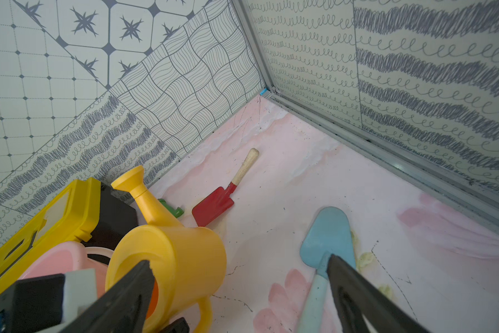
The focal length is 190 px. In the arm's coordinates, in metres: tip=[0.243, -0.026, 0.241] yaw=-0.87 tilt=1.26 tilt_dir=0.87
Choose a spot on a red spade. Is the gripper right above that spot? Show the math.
Red spade: at (213, 206)
Spot straight below the gripper: (320, 318)
Offset right in the picture ~ -0.180 m
Offset up in the picture ~ 0.196 m
Picture right, in the arm's axes = (cos(yaw), sin(yaw)) = (cos(-0.87), sin(-0.87)) = (0.645, -0.764)
Picture up, in the arm's axes = (-sin(yaw), cos(yaw)) = (0.764, 0.645)
Move = offset right * picture right + offset up * picture up = -0.180 * (0.645, -0.764) + 0.196 * (0.764, 0.645) = (0.034, 0.264) m
New position = tip + move = (0.243, -0.026) + (0.034, 0.264) = (0.277, 0.238) m
Length of the move = sqrt(0.034**2 + 0.264**2) = 0.266 m
Lined up (within 0.02 m)? 0.266 >= 0.02, so no
